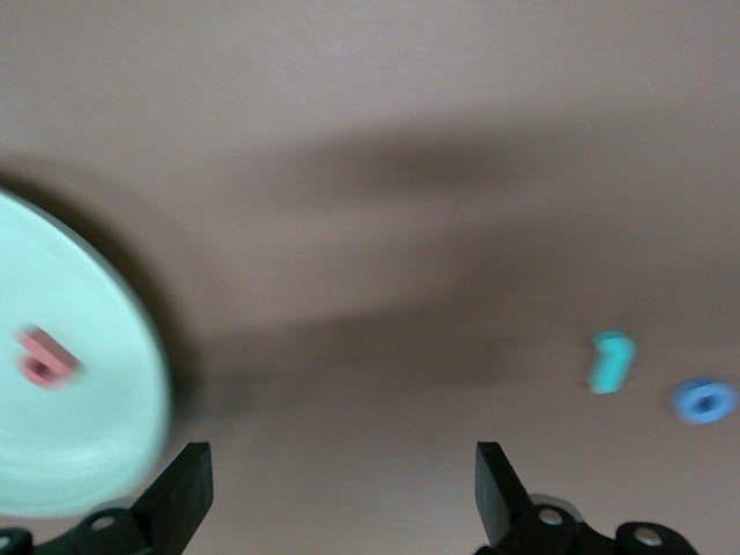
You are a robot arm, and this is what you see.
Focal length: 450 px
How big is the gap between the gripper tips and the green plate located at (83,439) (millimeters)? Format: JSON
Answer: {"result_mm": 188}
